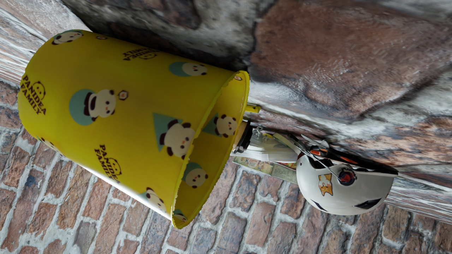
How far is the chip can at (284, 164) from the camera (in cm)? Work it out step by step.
Opposite edges: (263, 133), (294, 170)
Actual size across the view: about 15.1 cm
Size in pixels = sqrt((294 - 263)^2 + (170 - 133)^2) = 48 px
Focal length: about 320 px
Distance = focal length * actual size / size in pixels = 320 * 15.1 / 48 = 100.7 cm
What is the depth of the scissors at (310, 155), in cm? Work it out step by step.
Opposite edges: (289, 134), (337, 178)
Actual size across the view: about 16.5 cm
Size in pixels = sqrt((337 - 289)^2 + (178 - 134)^2) = 65 px
Distance = focal length * actual size / size in pixels = 320 * 16.5 / 65 = 81.2 cm
